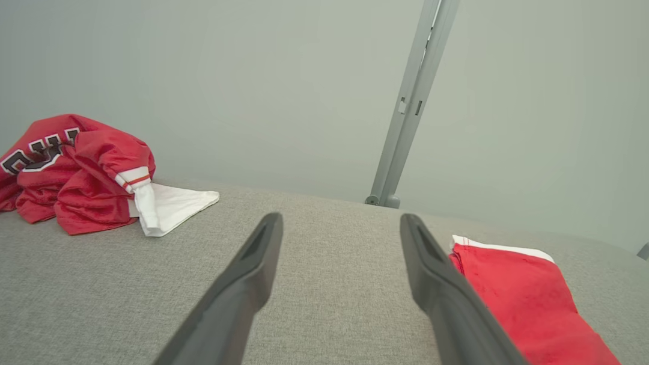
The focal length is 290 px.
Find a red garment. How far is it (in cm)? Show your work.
Pixel: (66, 170)
Endpoints: (46, 219), (59, 115)
Apparent size = sqrt((59 - 46)^2 + (219 - 115)^2) = 105 px
True size ≈ 10.8 cm
Depth = focal length * true size / apparent size = 290 * 10.8 / 105 = 29.8 cm
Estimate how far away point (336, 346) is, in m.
0.230
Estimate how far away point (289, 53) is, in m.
0.626
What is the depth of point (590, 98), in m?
0.719
